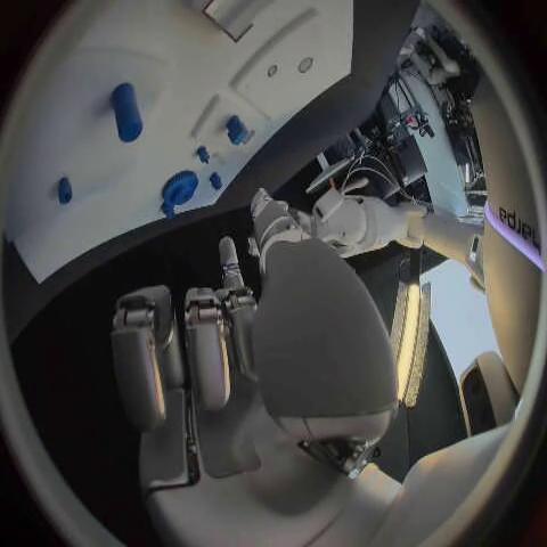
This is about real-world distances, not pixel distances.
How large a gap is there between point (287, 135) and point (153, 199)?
0.29m

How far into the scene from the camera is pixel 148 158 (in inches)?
4.79

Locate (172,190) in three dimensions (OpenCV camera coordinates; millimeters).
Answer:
(-146, -100, 193)

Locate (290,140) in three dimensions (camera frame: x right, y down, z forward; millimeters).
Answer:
(50, -256, 317)

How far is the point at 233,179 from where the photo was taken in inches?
13.19

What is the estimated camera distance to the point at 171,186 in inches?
7.23

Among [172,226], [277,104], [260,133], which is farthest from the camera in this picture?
[172,226]

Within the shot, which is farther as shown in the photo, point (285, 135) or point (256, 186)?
point (256, 186)

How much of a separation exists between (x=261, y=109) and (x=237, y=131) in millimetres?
57

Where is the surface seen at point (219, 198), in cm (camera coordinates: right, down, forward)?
(-13.4, -16.1, 38.3)

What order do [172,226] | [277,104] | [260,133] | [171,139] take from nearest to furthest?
[171,139], [277,104], [260,133], [172,226]

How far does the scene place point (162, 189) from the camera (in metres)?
0.19

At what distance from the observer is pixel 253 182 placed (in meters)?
0.44

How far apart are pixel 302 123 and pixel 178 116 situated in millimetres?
267

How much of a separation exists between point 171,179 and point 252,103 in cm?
14.1

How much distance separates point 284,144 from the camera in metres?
0.32

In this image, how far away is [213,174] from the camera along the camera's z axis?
25.5 centimetres

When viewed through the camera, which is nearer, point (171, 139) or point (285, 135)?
point (171, 139)

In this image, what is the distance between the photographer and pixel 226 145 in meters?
0.20

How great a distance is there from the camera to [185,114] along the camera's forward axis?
109 mm

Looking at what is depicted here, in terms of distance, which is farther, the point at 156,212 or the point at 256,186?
the point at 256,186

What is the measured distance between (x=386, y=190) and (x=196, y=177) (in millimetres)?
1475

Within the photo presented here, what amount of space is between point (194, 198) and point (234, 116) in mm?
178
